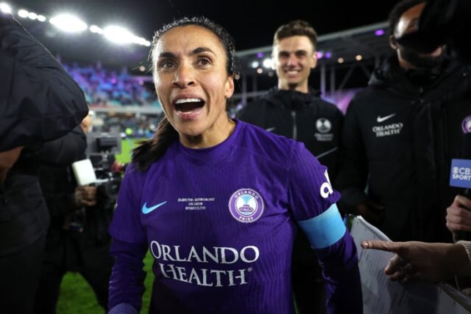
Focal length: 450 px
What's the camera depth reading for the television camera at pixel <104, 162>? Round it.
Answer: 1.9 m.
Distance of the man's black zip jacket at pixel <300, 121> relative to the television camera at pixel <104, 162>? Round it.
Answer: 0.8 m.
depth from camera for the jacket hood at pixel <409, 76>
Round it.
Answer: 1.4 m.
